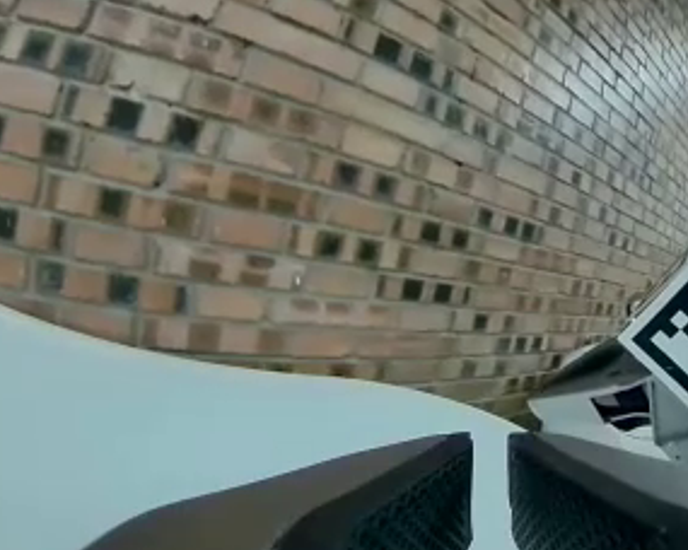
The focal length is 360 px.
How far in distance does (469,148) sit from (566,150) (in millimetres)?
323

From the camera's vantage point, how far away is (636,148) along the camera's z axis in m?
0.867

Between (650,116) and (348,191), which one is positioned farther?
(650,116)

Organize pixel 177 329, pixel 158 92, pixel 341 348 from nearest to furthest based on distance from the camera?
1. pixel 158 92
2. pixel 177 329
3. pixel 341 348

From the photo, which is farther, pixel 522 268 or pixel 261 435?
pixel 522 268

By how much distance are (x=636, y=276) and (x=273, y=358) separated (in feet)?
3.946

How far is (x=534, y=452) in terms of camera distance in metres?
0.086

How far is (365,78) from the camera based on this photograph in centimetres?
56.3

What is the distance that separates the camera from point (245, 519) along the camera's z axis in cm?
7.0

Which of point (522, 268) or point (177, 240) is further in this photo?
point (522, 268)

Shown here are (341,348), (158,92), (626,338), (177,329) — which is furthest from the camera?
(341,348)

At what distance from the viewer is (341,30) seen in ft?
1.737

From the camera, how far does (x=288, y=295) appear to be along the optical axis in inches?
24.20

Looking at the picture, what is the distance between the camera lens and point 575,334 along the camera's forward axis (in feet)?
3.055

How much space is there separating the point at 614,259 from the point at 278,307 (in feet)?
3.289

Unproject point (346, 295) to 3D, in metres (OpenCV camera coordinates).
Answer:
(0.003, 0.036, 0.651)

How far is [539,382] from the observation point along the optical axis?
2.989ft

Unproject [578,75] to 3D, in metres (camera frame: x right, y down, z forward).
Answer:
(0.572, -0.524, 0.716)

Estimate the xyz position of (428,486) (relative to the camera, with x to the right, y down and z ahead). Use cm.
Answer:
(1.8, 5.3, 8.3)

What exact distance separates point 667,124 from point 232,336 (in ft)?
5.038

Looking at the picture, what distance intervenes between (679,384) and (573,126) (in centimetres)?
84.5

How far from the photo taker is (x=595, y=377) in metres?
0.215

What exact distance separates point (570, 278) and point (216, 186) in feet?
2.883
